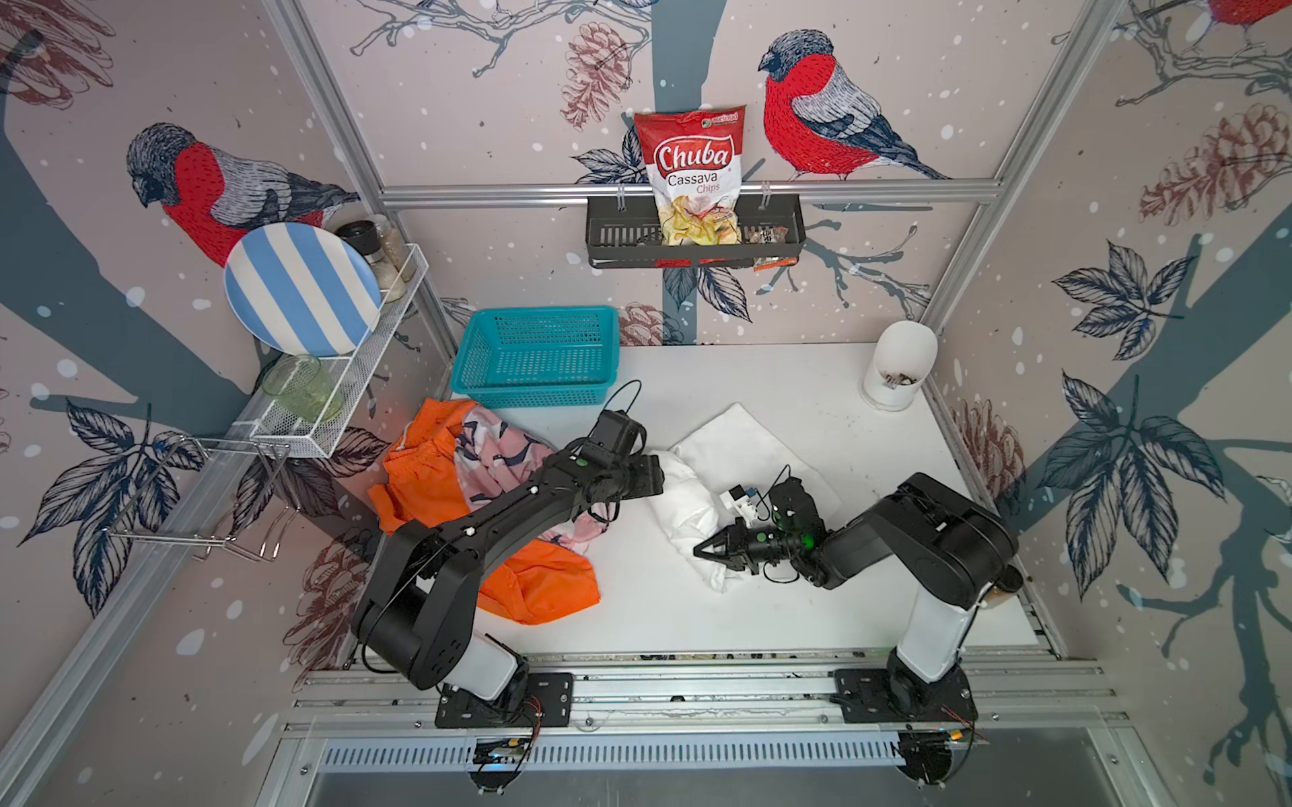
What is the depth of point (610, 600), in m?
0.849
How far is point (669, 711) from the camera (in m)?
0.744
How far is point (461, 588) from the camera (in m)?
0.431
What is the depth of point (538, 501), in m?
0.566
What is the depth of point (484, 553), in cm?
46.9
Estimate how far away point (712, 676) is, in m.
0.785
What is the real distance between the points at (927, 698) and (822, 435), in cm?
53.1
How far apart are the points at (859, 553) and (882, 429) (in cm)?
51.9
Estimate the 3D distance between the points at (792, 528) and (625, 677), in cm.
35.9
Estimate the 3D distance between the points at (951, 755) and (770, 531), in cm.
39.2
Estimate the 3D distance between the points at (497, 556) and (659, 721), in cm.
44.6
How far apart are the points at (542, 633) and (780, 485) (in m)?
0.471
